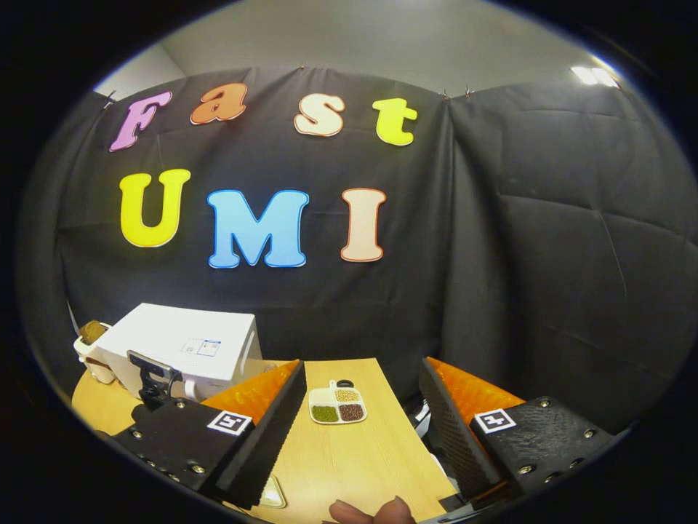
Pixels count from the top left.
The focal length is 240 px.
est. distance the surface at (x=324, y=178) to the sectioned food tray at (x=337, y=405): 0.795 m
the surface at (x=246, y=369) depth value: 0.458 m
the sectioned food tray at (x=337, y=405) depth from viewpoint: 0.516 m
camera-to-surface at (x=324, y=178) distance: 0.752 m
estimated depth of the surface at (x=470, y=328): 0.714 m
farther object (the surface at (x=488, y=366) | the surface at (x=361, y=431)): the surface at (x=488, y=366)
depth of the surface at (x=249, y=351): 0.504 m
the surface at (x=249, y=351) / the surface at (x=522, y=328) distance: 0.808 m
